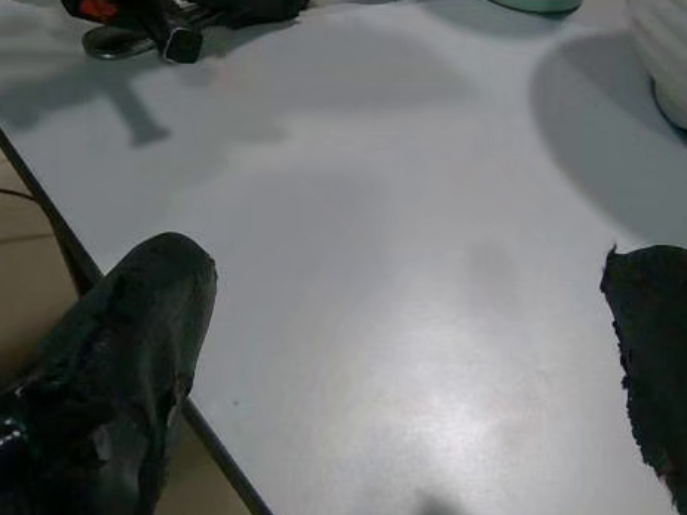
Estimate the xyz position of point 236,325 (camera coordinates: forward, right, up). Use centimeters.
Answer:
(18.2, -3.2, -2.0)

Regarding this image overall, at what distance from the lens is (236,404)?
0.552 ft

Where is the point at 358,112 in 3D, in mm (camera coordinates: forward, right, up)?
(243, 6, 60)

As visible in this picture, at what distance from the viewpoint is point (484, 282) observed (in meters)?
0.20

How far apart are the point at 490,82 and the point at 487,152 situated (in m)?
0.04

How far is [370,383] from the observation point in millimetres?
175

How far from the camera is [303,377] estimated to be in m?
0.17

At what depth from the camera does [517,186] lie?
0.743 feet

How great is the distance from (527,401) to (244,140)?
136 mm

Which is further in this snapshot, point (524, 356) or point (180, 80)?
point (180, 80)

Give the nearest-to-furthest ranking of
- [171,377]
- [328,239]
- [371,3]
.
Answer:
[171,377], [328,239], [371,3]

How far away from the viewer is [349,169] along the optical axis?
0.736 feet

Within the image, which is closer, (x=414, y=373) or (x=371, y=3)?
(x=414, y=373)

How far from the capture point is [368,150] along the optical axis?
0.23 meters

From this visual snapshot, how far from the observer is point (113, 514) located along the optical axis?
6.7 centimetres

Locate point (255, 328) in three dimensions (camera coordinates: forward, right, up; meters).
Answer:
(0.182, -0.026, -0.021)

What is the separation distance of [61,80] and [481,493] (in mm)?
209

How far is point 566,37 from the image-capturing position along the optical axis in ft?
0.94

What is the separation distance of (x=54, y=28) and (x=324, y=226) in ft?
0.49

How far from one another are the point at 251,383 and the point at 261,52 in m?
0.15

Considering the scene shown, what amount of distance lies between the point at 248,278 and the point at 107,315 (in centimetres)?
12.2

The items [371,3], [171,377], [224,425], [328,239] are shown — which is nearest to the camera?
[171,377]

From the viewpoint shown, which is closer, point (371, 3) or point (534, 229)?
point (534, 229)
